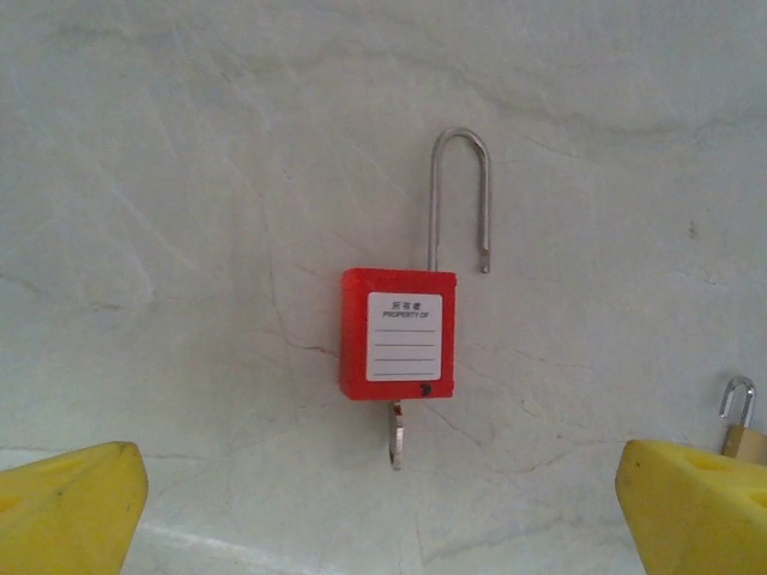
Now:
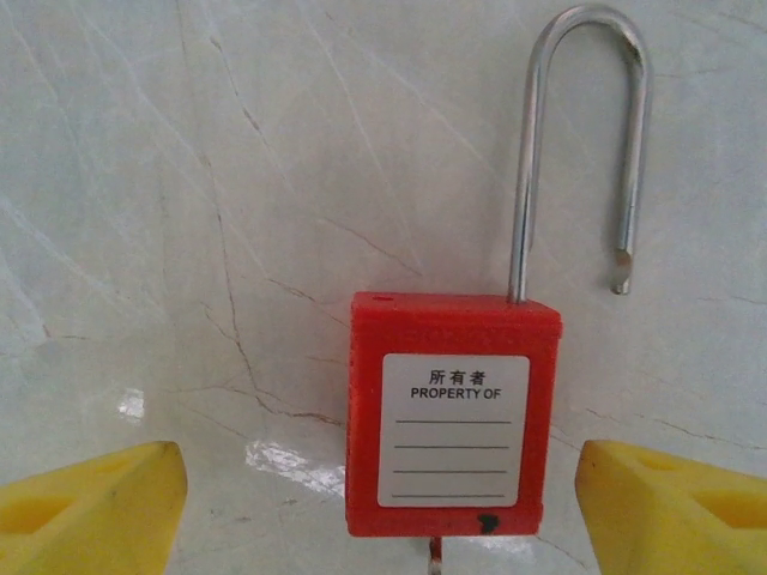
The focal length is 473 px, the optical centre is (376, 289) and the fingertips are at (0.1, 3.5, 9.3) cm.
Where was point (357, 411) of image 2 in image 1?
[354, 324]
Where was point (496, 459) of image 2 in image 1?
[428, 352]
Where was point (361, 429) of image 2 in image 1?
[356, 335]
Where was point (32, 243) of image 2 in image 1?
[152, 239]
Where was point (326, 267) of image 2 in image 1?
[326, 257]
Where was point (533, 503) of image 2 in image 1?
[449, 378]
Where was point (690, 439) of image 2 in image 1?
[531, 360]
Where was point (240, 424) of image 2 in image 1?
[272, 354]
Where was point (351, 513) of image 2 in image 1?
[351, 386]
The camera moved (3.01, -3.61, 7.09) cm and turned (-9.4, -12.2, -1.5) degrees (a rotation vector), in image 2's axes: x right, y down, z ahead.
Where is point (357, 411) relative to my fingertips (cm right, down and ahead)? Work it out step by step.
Same point in image 1: (354, 324)
Lens distortion: small
Corrected for the turn = (354, 324) rotated by (9.4, 12.2, 1.5) degrees = (456, 247)
Disparity in y = 247 - 411 = -164 px
Pixels from centre = 247 - 289 = -42 px
Depth = (focal length * move down - pixels from centre * move ahead) / disparity = (473 * (-3.61) - (-42) * 7.09) / (-164) = (-1707.53 - (-297.78)) / (-164) = -1409.75 / (-164) = 8.6 cm
Right of the camera = (x - centre x) * depth / focal length = (357 - 376) * 8.6 / 473 = -0.3 cm
Down from the camera = (y - centre y) * depth / focal length = (411 - 289) * 8.6 / 473 = 2.2 cm
From the fingertips = (right, down, depth) - fingertips = (-0.3, 2.2, 8.6) - (0.1, 3.5, 9.3) = (-0.4, -1.3, -0.7) cm
Would closing now pinch that exact spot? maybe
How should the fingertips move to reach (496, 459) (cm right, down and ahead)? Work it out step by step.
Same point in image 1: (428, 352)
Lens distortion: small
Corrected for the turn = (428, 352) rotated by (9.4, 12.2, 1.5) degrees = (533, 278)
Disparity in y = 278 - 459 = -181 px
Pixels from centre = 278 - 289 = -11 px
Depth = (focal length * move down - pixels from centre * move ahead) / disparity = (473 * (-3.61) - (-11) * 7.09) / (-181) = (-1707.53 - (-77.99)) / (-181) = -1629.54 / (-181) = 9.0 cm
Right of the camera = (x - centre x) * depth / focal length = (496 - 376) * 9.0 / 473 = 2.3 cm
Down from the camera = (y - centre y) * depth / focal length = (459 - 289) * 9.0 / 473 = 3.2 cm
From the fingertips = (right, down, depth) - fingertips = (2.3, 3.2, 9.0) - (0.1, 3.5, 9.3) = (2.2, -0.3, -0.3) cm
Would closing now pinch that exact spot? maybe
